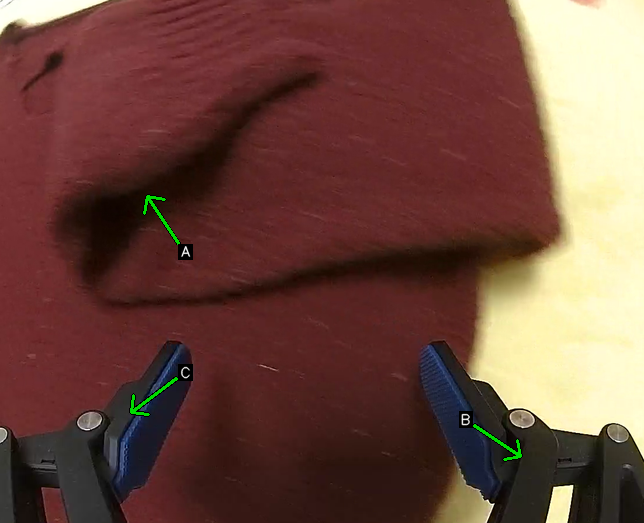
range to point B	60 millimetres
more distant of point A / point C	Point A
